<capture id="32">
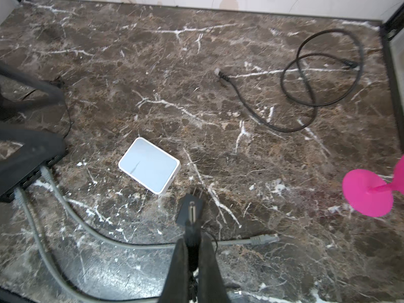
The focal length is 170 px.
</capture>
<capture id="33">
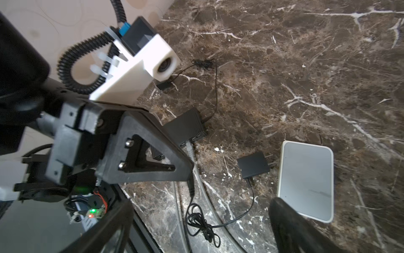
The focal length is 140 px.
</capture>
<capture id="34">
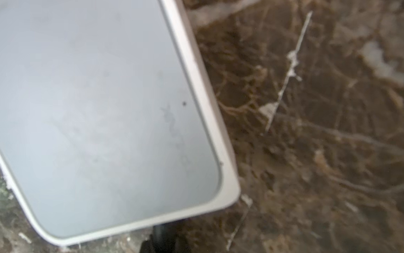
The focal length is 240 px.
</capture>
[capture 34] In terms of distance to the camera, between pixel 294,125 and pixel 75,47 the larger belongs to pixel 294,125.
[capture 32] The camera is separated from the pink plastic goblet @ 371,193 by 12 inches.
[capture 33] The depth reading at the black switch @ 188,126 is 13 inches.
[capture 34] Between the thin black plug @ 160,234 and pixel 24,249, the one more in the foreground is the thin black plug @ 160,234.
